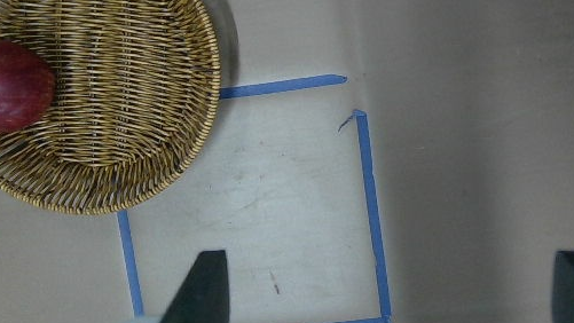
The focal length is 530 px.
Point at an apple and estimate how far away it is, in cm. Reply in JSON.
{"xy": [9, 80], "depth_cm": 44.0}
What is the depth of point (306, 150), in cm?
48.9
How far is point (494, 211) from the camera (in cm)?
49.0
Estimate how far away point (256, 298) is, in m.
0.50
